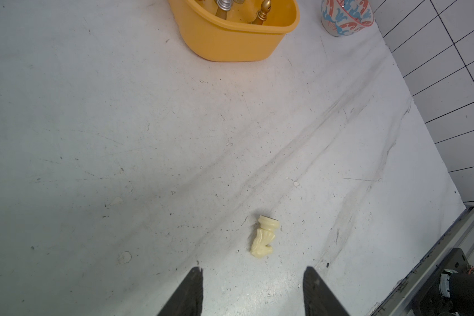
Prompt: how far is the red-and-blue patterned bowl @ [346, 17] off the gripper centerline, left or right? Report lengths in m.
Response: About 0.179 metres to the right.

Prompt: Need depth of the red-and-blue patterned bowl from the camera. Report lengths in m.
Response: 0.348 metres.

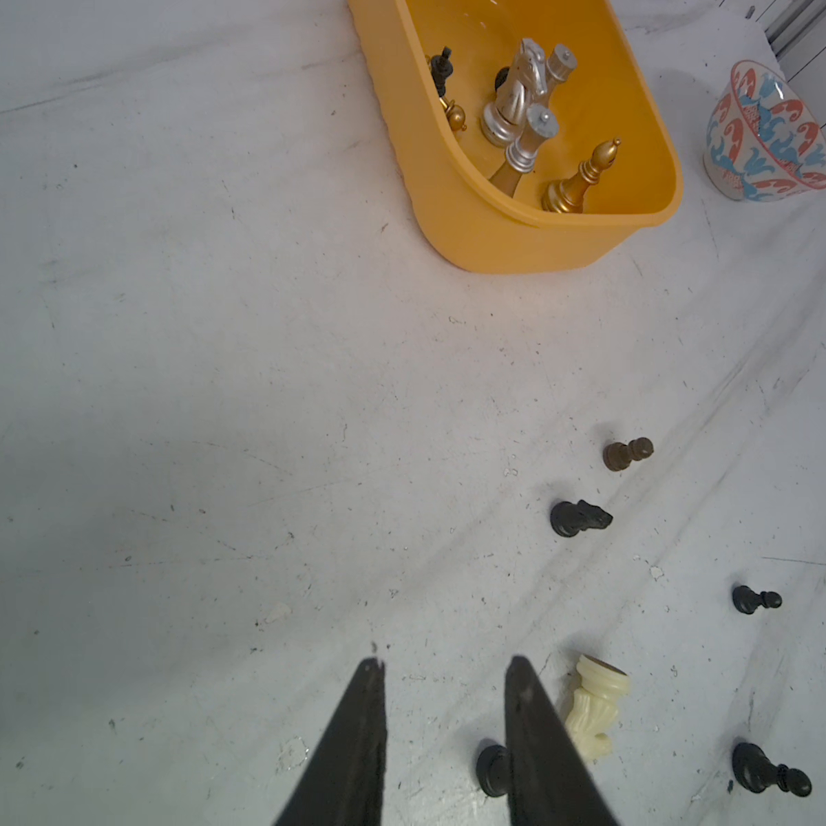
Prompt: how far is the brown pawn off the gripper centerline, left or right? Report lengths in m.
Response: About 0.109 metres to the right.

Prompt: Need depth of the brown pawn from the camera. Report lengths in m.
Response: 0.265 metres.

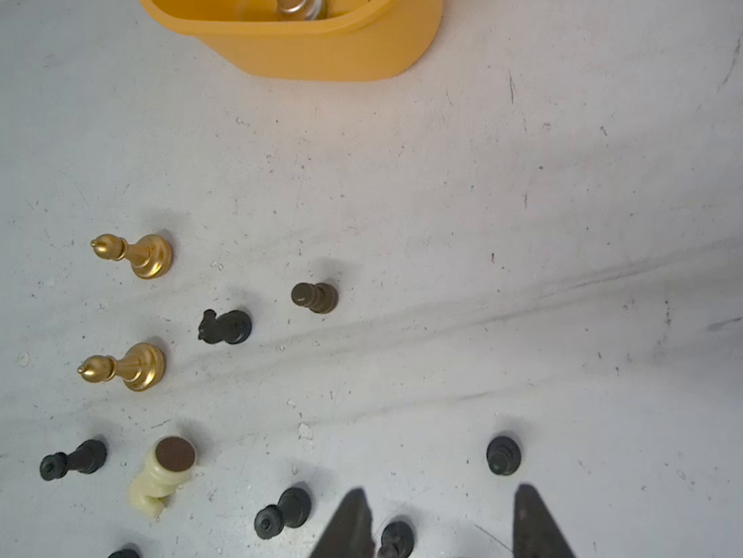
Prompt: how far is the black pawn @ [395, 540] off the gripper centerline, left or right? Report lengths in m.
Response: About 0.021 metres to the left.

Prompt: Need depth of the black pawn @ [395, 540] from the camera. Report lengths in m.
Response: 0.209 metres.

